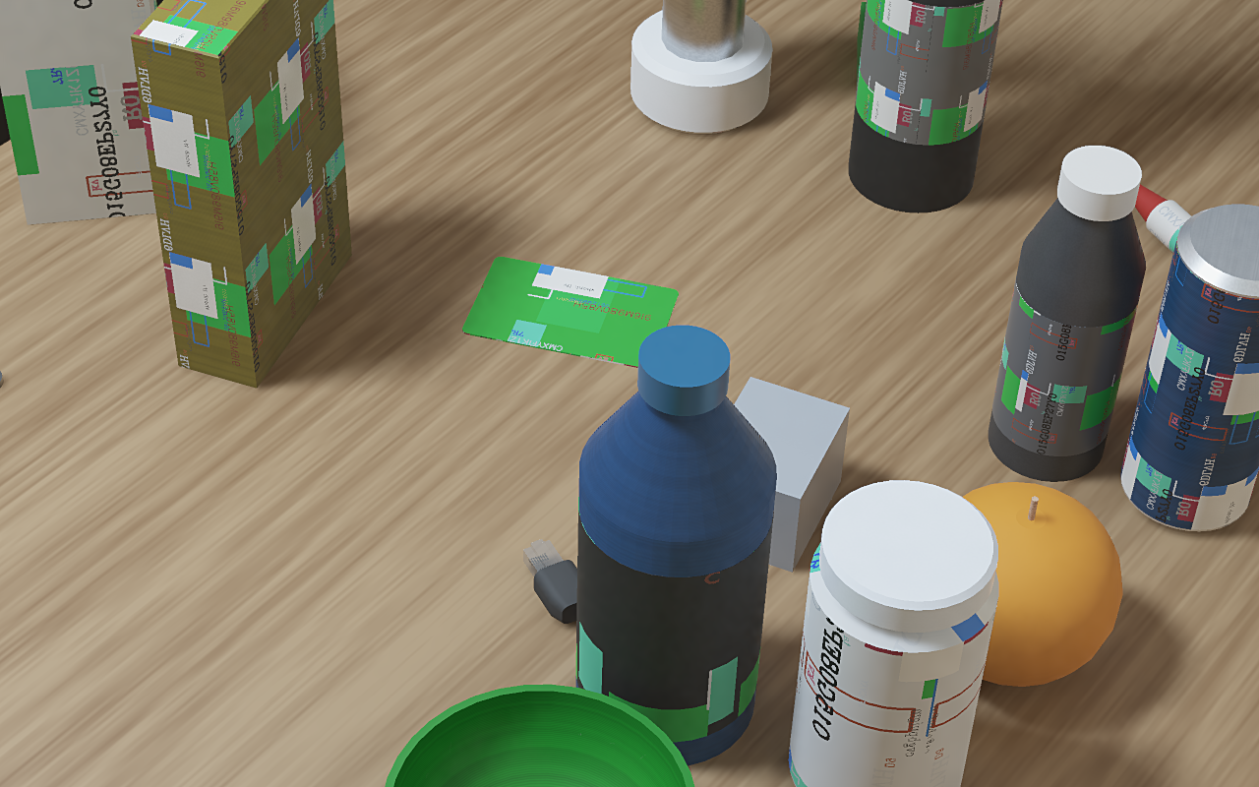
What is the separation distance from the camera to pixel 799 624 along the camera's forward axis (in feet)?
3.005

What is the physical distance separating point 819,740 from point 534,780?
10.5 cm

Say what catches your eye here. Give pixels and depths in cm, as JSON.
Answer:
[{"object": "jar", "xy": [894, 639], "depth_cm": 76.9}, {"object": "bottle", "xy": [676, 548], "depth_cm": 78.3}]

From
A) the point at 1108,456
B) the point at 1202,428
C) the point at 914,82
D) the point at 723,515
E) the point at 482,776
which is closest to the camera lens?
the point at 723,515

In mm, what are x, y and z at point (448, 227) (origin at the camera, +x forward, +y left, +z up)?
(1085, 84, 76)

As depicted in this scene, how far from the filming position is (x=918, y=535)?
779 millimetres

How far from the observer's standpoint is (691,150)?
1132mm

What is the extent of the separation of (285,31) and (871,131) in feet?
0.948

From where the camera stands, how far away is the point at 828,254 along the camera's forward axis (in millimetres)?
1078

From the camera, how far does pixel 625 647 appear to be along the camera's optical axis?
82.4 centimetres

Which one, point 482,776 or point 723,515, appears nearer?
point 723,515

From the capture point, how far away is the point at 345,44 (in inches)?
46.73

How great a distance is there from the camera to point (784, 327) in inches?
40.98

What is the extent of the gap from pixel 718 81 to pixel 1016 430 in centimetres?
25.2

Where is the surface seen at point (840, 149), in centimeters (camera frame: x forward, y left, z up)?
(113.5, -10.2, 11.8)

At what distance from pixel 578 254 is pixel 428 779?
0.321m

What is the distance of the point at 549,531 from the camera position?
0.948 meters

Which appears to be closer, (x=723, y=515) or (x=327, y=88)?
(x=723, y=515)
